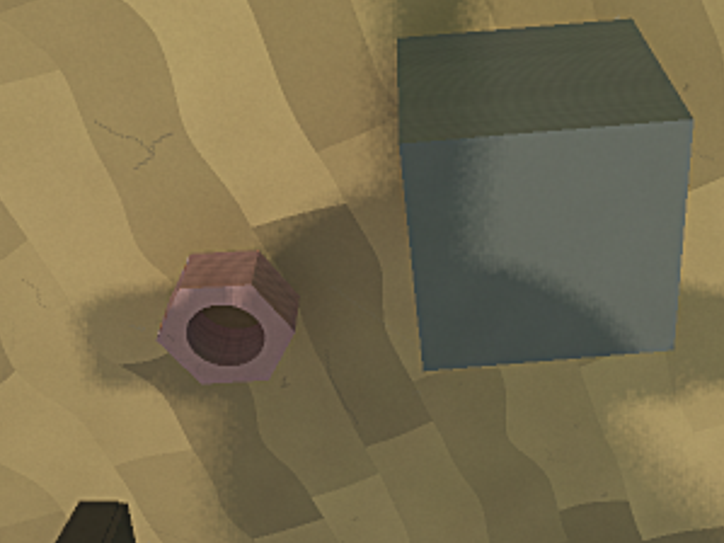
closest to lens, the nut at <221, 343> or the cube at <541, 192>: The cube
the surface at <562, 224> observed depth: 6.0 inches
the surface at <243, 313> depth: 8.7 inches
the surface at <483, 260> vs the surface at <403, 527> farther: The surface at <403, 527>
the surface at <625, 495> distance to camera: 9.9 inches
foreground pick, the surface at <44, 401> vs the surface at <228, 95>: The surface at <228, 95>
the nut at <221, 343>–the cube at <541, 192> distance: 3.7 inches
